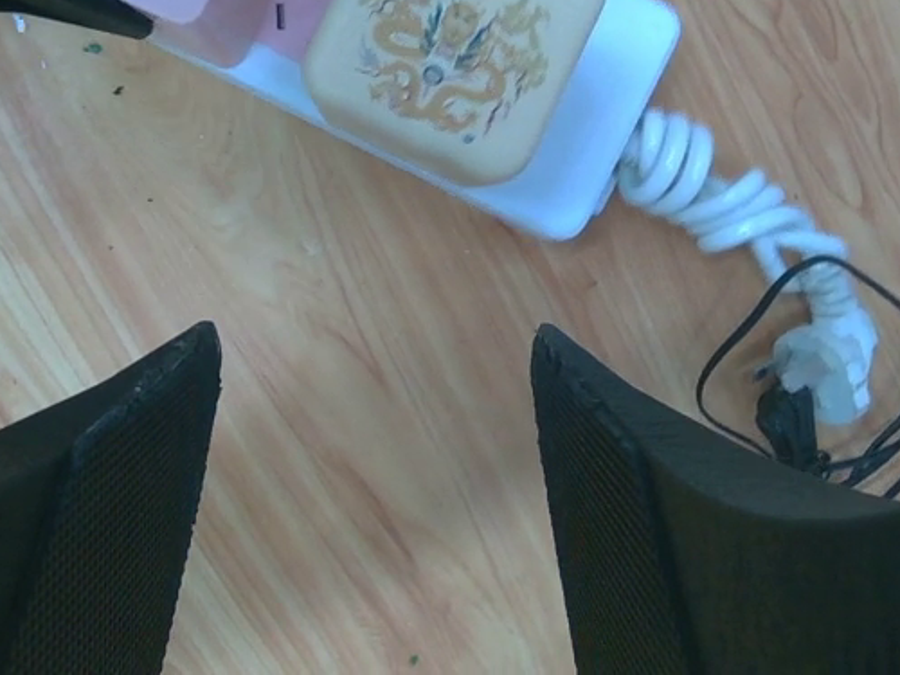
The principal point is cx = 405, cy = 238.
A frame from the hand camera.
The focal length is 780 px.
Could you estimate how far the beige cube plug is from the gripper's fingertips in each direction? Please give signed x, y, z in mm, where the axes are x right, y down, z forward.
[19, -72, 21]

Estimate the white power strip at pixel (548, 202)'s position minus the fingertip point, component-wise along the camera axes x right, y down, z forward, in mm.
[49, -31, 87]

